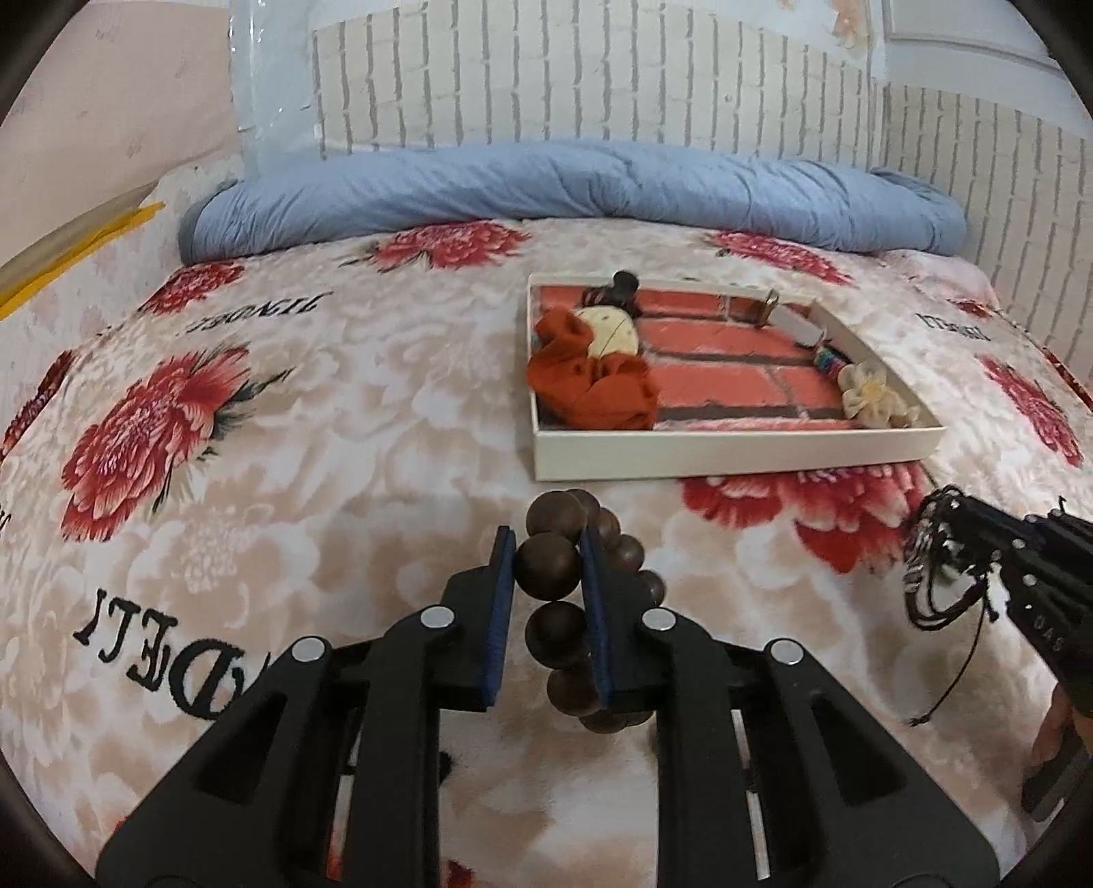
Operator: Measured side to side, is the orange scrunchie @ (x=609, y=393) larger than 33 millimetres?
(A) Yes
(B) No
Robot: A
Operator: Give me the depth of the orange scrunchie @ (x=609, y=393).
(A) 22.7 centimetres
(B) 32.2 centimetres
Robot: A
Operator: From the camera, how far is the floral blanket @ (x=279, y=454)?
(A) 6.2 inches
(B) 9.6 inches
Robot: B
